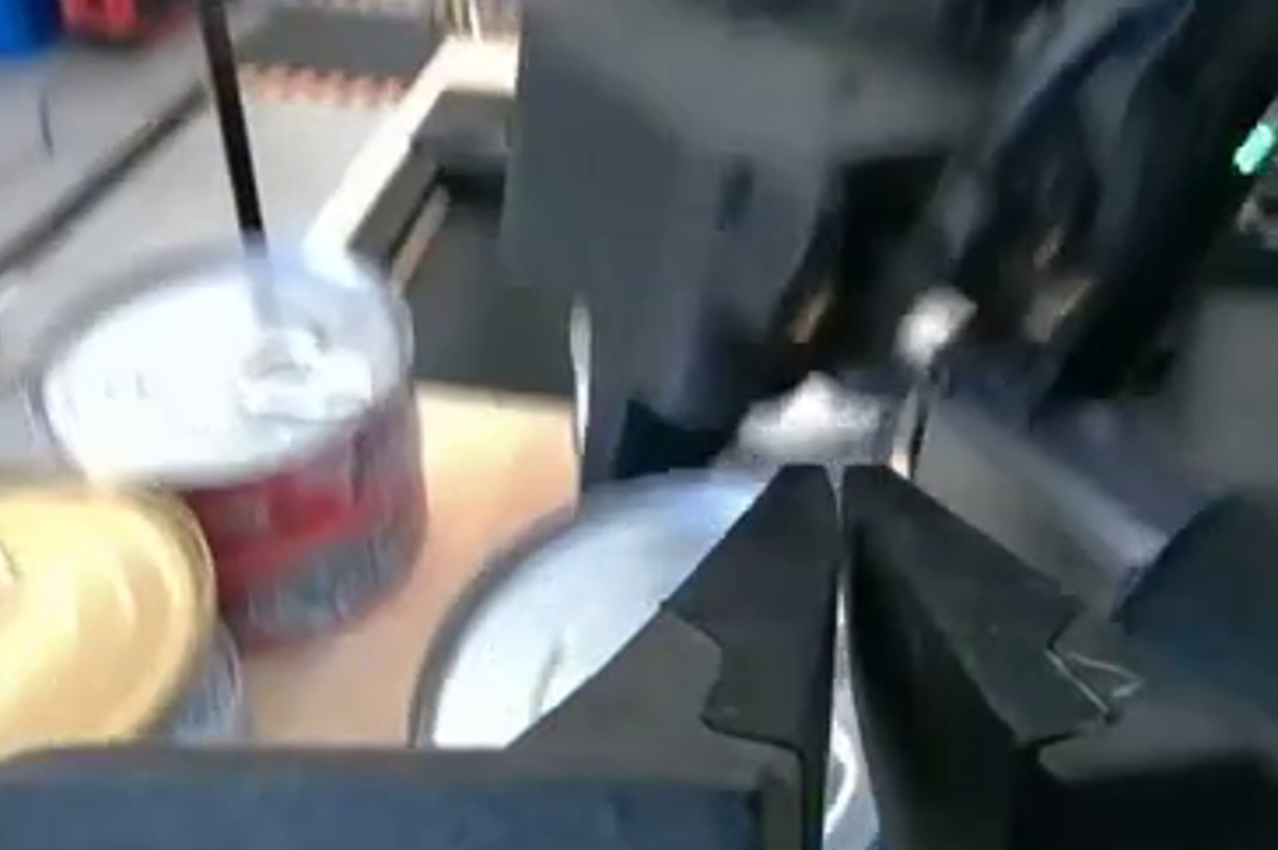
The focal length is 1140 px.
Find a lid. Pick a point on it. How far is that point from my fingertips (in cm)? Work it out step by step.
Where the fingertips would meet: at (839, 510), depth: about 11.0 cm
Lid: at (215, 372), depth: about 26.8 cm
Ahead = object depth - fingertip depth = 26.8 - 11.0 = 15.8 cm
Right of the fingertips: about -13.3 cm
Down from the fingertips: about -0.5 cm
Total distance = sqrt(ahead^2 + right^2 + down^2) = sqrt(15.8^2 + (-13.3)^2 + (-0.5)^2) = 20.7 cm
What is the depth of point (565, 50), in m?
0.129
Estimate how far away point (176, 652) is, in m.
0.208
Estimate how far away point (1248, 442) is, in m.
0.430
